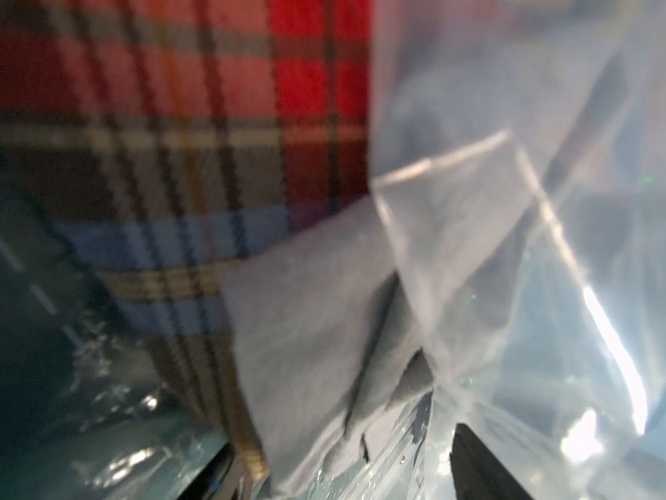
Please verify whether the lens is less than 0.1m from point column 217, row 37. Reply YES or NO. YES
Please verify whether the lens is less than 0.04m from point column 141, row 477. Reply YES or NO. NO
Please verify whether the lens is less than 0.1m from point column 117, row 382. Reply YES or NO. YES
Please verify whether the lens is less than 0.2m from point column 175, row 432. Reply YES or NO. YES
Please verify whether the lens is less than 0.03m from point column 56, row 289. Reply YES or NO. NO
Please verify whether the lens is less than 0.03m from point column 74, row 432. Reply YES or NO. NO
